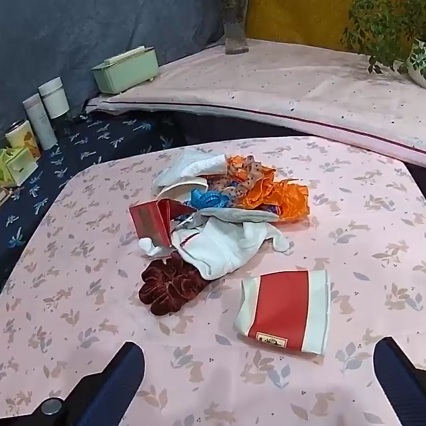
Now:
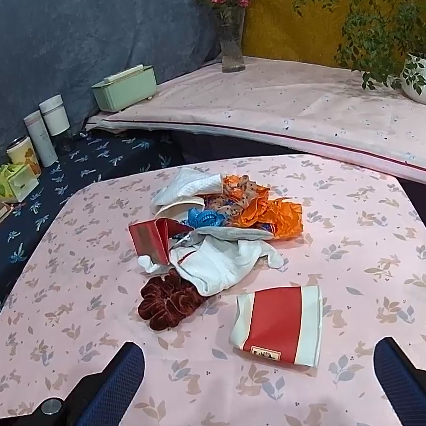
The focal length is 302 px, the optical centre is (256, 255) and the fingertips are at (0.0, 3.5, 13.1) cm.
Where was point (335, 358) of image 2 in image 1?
[343, 346]
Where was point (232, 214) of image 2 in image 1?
[237, 195]
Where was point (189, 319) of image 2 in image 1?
[192, 303]
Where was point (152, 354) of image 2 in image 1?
[153, 340]
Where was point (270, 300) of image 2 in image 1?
[275, 284]
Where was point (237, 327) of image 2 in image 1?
[242, 312]
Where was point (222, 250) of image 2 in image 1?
[226, 233]
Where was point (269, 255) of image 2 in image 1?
[274, 238]
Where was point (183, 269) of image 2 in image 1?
[185, 252]
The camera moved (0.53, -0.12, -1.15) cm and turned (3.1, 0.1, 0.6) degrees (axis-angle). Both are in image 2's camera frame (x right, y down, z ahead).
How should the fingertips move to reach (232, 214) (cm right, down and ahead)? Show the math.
In image 1: (237, 195)
Lens distortion: small
With the camera's turn undone = (237, 195) rotated by (-3.1, -0.1, -0.6) degrees = (236, 212)
Parallax in x = 236 - 232 = 4 px, too small to triangulate
Depth by eye ≈ 38.0 cm
Right of the camera = (x - centre x) · depth / focal length = (232 - 256) · 38.0 / 302 = -3.0 cm
Down from the camera = (y - centre y) · depth / focal length = (214 - 255) · 38.0 / 302 = -5.2 cm
Offset = (right, down, depth) - fingertips = (-3.0, -5.2, 38.0) - (0.0, 3.5, 13.1) = (-3.0, -8.7, 24.9) cm
Between the fingers? no
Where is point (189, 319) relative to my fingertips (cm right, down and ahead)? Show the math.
In image 1: (192, 303)
Lens distortion: small
With the camera's turn undone = (192, 303) rotated by (-3.1, -0.1, -0.6) degrees = (191, 321)
Parallax in x = 191 - 189 = 2 px, too small to triangulate
Depth by eye ≈ 33.0 cm
Right of the camera ≈ -7.5 cm
Down from the camera ≈ 7.2 cm
Offset = (right, down, depth) - fingertips = (-7.5, 7.2, 33.0) - (0.0, 3.5, 13.1) = (-7.5, 3.7, 19.9) cm
Between the fingers? no
